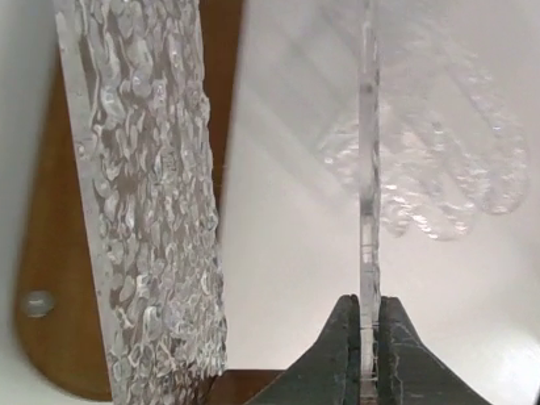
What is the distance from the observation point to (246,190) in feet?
1.29

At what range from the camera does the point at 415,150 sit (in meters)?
0.47

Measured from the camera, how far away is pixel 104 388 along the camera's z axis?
304 millimetres

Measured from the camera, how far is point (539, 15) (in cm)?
60.0

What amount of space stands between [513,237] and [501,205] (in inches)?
1.35

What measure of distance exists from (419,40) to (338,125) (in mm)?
132

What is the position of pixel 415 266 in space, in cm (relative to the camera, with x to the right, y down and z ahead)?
(12.1, 5.3, 45.6)

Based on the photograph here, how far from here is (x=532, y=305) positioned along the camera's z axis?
522 millimetres

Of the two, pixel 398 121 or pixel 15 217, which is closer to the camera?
pixel 15 217

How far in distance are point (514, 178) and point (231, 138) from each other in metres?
0.30

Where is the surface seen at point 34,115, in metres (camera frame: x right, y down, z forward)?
(-0.124, -0.047, 0.338)

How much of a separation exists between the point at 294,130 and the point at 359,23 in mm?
118

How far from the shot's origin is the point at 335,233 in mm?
422

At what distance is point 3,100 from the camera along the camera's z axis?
33.2 centimetres

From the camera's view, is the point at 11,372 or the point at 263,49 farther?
the point at 263,49

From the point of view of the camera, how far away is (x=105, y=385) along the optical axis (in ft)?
1.00

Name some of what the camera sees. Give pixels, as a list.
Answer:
- thin clear panel (371, 183)

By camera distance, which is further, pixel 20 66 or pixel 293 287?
pixel 293 287
